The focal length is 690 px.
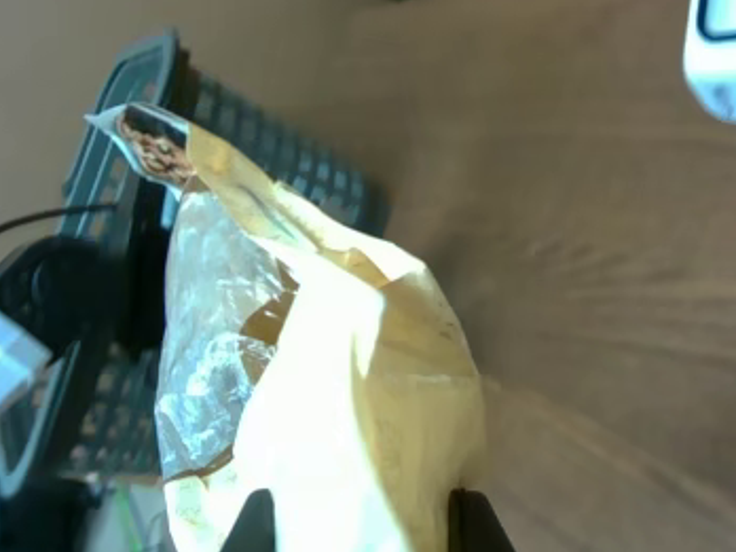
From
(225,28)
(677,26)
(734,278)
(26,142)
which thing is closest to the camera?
(734,278)

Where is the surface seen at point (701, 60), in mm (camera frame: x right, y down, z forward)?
(203, -131, 409)

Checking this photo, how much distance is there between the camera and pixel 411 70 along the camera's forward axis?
804 millimetres

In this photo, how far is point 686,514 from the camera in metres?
0.40

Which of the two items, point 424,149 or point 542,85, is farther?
point 424,149

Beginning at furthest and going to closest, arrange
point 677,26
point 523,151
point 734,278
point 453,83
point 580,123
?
point 453,83, point 523,151, point 580,123, point 677,26, point 734,278

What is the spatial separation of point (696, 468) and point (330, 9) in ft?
2.73

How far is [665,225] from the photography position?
18.38 inches

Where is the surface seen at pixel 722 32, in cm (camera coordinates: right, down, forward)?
(21.0, -14.4, 39.6)

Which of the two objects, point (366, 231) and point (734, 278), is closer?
point (734, 278)

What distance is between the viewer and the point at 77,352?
59.5 cm

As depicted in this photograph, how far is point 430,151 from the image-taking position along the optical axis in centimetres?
72.5

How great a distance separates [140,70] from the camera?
2.328 feet

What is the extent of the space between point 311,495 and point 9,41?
90.4cm

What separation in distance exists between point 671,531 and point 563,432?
0.10 meters

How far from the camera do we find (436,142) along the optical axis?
0.72m

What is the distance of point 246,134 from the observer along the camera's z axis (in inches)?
24.82

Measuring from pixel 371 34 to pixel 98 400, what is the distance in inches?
22.97

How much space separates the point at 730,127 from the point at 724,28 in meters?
0.08

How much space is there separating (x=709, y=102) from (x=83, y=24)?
0.73m

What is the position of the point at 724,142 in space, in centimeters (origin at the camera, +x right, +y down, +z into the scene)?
(23.8, -8.9, 44.8)

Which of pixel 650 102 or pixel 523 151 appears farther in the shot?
pixel 523 151

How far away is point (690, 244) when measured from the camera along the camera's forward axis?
0.45 meters
